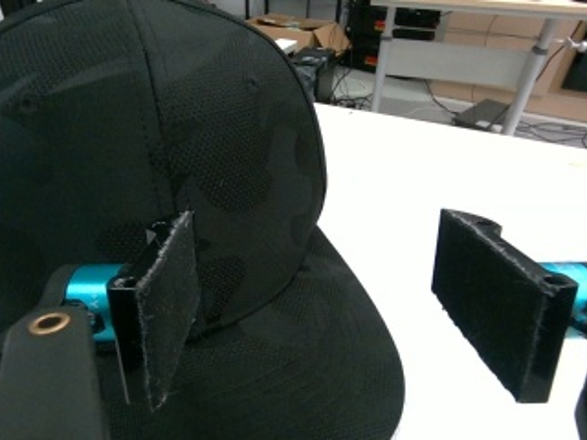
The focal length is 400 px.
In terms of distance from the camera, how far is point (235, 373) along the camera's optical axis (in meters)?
0.16

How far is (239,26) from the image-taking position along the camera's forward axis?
161mm

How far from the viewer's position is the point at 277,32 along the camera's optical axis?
232.3 centimetres

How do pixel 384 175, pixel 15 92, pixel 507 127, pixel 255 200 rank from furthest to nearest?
1. pixel 507 127
2. pixel 384 175
3. pixel 255 200
4. pixel 15 92

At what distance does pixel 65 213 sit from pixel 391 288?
160 mm

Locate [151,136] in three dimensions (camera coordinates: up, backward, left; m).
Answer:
(0.031, -0.144, 0.052)

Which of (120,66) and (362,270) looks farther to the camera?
(362,270)

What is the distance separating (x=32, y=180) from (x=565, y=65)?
2603 mm

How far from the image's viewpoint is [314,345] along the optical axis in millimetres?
177

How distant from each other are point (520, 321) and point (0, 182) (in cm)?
16.2

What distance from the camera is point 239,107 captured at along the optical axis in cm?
15.9

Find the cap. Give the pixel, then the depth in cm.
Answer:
[118, 138], 14.1 cm

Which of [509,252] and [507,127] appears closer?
[509,252]

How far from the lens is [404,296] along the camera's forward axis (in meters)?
0.21

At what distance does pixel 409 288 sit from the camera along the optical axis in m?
0.22

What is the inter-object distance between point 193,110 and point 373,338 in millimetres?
124

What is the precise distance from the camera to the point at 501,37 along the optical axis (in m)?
1.93

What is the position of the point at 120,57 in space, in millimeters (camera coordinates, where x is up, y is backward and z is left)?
(58, -138, 62)
